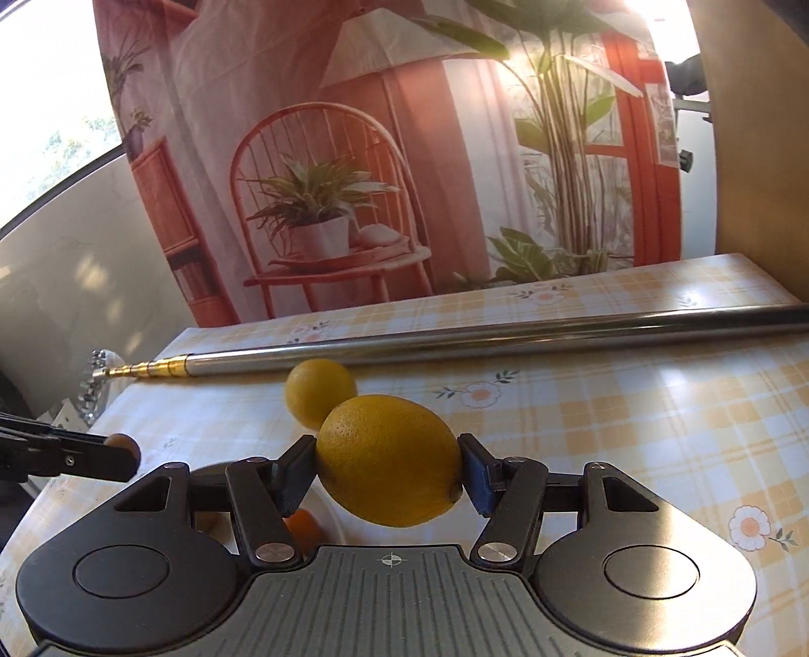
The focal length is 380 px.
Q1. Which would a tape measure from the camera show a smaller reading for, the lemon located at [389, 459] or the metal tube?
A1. the lemon

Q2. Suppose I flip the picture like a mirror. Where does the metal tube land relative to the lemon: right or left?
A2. left

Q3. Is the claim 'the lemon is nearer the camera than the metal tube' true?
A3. yes

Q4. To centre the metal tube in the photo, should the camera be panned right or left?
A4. right

